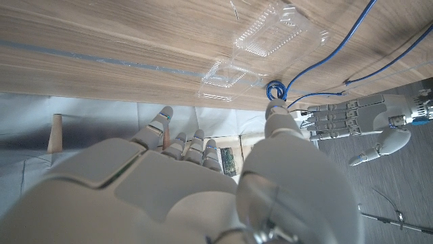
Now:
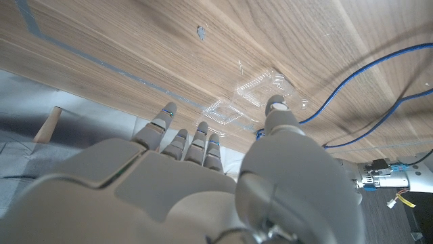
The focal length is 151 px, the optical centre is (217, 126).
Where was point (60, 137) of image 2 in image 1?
[71, 142]
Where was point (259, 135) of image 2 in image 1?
[269, 89]
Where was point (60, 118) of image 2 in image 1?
[63, 124]
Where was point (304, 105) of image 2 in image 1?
[323, 39]
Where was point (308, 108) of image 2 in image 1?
[329, 43]
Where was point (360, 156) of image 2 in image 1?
[389, 83]
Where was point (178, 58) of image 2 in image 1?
[155, 22]
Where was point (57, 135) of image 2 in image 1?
[67, 142]
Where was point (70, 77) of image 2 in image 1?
[52, 80]
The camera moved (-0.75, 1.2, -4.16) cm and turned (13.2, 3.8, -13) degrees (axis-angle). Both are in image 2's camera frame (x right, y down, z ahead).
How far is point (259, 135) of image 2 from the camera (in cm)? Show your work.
Match in image 1: (269, 89)
Lens distortion: small
With the camera's turn undone = (269, 89) rotated by (-13.2, -3.8, 13) degrees = (260, 136)
Shift in x = 260 − 259 = 1 px, too small to triangulate
Depth by eye ≈ 60.5 cm
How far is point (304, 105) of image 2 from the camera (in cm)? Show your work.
Match in image 1: (323, 39)
Lens distortion: small, but non-square pixels can throw off triangulation
Depth by eye ≈ 41.2 cm
